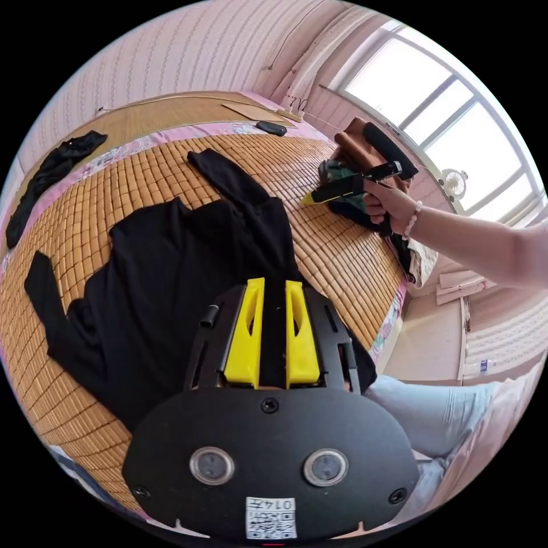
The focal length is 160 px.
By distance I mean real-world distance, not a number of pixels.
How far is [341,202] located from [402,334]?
152.2 cm

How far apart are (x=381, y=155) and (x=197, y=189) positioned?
59.0 centimetres

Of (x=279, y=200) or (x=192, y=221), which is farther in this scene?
(x=279, y=200)

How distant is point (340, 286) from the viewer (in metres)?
0.387

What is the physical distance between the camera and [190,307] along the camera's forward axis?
0.248m

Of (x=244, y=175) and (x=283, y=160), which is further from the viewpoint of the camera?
(x=283, y=160)

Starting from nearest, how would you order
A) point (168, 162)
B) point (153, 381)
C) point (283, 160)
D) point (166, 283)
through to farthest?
point (153, 381) < point (166, 283) < point (168, 162) < point (283, 160)

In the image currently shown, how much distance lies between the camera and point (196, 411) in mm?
41

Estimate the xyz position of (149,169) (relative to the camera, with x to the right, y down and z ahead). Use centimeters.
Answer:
(-35.0, -30.4, 29.4)

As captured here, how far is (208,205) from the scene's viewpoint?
0.294 metres

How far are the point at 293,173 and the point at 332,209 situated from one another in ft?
0.615

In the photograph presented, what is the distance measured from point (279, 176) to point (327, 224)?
0.218 meters

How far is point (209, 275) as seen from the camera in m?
0.279

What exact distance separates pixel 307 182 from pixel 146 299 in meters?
0.572

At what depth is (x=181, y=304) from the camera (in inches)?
9.60

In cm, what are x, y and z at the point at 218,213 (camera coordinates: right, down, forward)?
(-11.5, -13.4, 29.4)

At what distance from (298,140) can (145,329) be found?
3.270 feet

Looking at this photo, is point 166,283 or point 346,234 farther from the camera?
point 346,234

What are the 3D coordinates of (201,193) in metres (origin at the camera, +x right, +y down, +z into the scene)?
(-0.177, -0.203, 0.322)

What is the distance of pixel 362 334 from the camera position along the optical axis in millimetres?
365

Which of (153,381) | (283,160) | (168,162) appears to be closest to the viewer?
(153,381)

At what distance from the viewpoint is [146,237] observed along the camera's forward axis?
0.251 m

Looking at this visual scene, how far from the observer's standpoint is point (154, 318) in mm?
218
